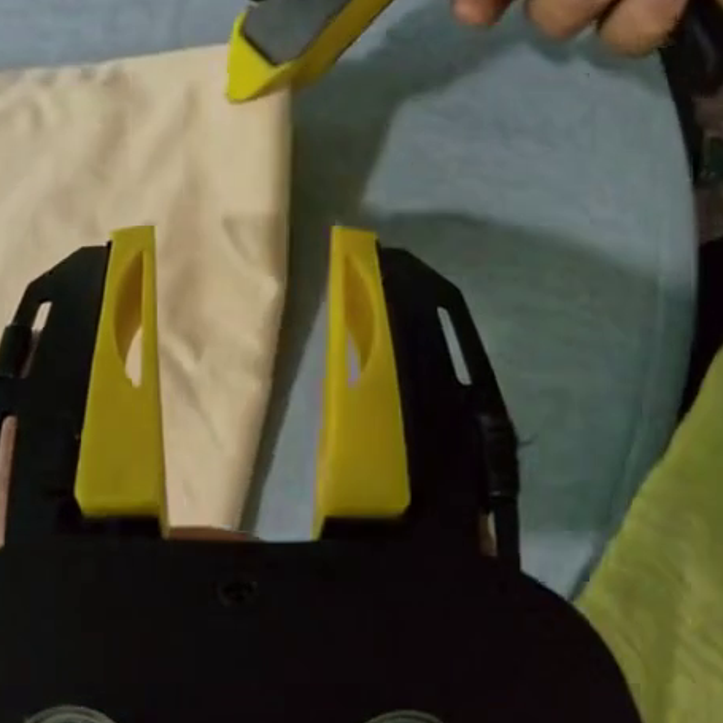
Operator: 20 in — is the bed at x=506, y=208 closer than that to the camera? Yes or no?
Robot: yes
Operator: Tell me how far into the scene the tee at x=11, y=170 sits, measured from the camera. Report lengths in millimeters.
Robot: 222 mm
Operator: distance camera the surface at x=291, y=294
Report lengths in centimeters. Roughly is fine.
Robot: 24 cm
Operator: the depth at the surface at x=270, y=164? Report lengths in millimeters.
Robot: 221 mm
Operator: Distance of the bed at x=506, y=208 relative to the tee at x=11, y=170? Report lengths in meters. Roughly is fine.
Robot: 0.32 m
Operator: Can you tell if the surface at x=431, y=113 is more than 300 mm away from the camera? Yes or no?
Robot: no
